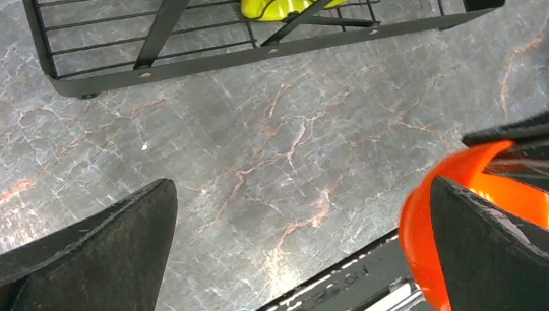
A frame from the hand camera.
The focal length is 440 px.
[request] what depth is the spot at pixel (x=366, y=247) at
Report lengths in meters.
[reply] 0.424
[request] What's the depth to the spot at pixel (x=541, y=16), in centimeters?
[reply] 52.8
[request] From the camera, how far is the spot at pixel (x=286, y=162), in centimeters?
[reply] 39.4
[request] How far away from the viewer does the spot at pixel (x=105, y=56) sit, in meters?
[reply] 0.345
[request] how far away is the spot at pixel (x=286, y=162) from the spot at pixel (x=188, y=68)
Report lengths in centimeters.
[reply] 12.2
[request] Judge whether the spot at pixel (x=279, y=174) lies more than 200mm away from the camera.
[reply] yes
